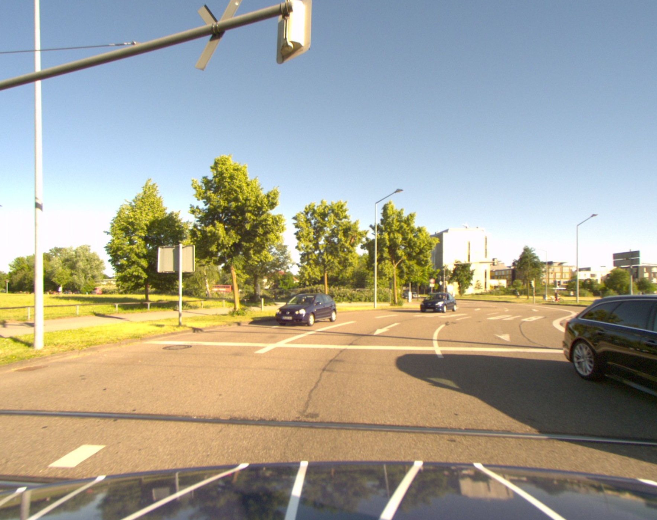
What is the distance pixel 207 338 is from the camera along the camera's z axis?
38.9 ft

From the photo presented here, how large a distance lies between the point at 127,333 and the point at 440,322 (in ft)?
55.0

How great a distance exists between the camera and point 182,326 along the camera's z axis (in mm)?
13978

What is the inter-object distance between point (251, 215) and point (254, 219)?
29 cm

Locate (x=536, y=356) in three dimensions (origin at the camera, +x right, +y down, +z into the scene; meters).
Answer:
(5.56, 2.62, 9.30)

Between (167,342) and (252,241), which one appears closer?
(167,342)

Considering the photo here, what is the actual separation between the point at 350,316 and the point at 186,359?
18.4m

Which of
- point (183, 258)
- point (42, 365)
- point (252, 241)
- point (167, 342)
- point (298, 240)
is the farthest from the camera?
point (298, 240)

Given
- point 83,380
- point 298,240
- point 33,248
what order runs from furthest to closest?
point 298,240, point 33,248, point 83,380

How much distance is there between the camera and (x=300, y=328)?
14.7m

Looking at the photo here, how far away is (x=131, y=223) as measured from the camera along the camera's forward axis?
71.0 feet

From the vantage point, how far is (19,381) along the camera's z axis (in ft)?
20.0

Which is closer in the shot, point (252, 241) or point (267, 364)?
point (267, 364)

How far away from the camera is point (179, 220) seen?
78.5 feet

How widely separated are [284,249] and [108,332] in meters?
21.9

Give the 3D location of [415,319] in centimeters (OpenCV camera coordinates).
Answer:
(583, 405, 2298)

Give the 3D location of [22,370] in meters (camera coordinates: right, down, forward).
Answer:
(-6.50, 2.33, 6.54)

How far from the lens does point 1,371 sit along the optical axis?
21.1ft

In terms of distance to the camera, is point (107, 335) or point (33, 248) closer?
point (33, 248)

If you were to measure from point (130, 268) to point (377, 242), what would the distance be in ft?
70.0

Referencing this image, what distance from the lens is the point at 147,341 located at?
10.4m

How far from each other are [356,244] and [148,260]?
1493 centimetres

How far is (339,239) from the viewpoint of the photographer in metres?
26.1
